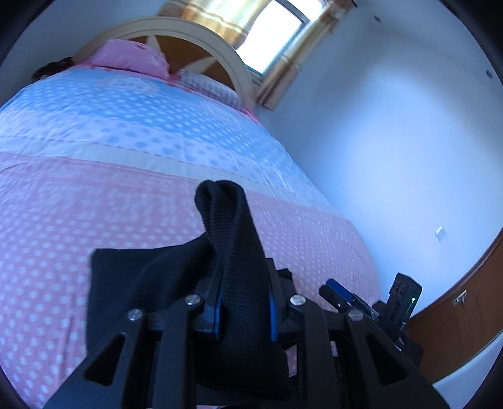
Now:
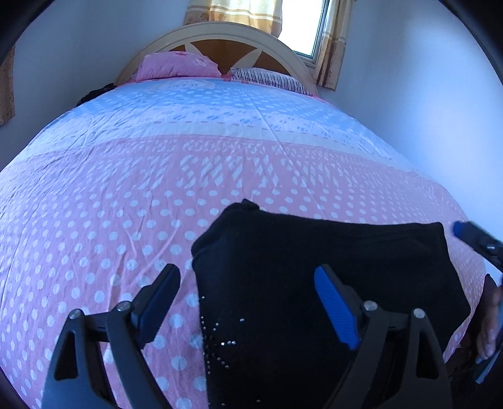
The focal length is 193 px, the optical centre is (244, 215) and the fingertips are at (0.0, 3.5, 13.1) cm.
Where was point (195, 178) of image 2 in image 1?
[118, 214]
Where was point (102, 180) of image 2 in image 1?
[52, 203]
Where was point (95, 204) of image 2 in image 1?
[48, 227]
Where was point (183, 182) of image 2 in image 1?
[109, 216]
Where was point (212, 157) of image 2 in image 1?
[132, 192]
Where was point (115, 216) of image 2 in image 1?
[64, 241]
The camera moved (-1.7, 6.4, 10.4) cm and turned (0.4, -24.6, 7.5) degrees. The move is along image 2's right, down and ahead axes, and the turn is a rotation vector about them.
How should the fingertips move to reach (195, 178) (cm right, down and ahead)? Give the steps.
Match in image 1: (118, 214)
Lens distortion: too large to triangulate
Depth ≈ 22.8 cm
Right of the camera ≈ -6.1 cm
Down from the camera ≈ -4.5 cm
Offset = (right, down, depth) − fingertips = (-6.1, -4.5, 22.8) − (0.0, 3.5, 13.1) = (-6.1, -8.0, 9.7) cm
Would closing now pinch that exact spot? no
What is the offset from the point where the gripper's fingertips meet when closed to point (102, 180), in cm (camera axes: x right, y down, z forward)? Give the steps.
Match in image 1: (52, 203)
Lens distortion: too large to triangulate
Depth ≈ 20.1 cm
Right of the camera ≈ -18.9 cm
Down from the camera ≈ -4.7 cm
Offset = (right, down, depth) − fingertips = (-18.9, -4.7, 20.1) − (0.0, 3.5, 13.1) = (-18.9, -8.2, 7.0) cm
Would closing now pinch that exact spot? no
